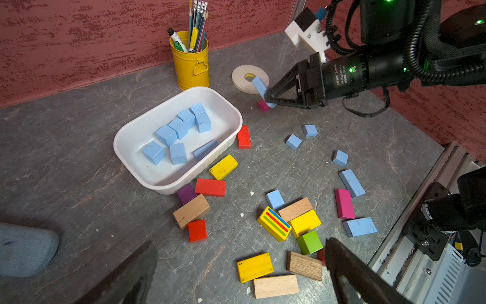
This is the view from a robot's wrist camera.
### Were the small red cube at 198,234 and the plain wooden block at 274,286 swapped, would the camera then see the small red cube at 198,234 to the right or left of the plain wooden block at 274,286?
right

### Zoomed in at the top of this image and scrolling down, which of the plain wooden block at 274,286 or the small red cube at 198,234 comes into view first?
the small red cube

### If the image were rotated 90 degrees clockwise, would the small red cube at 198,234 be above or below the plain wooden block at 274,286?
above

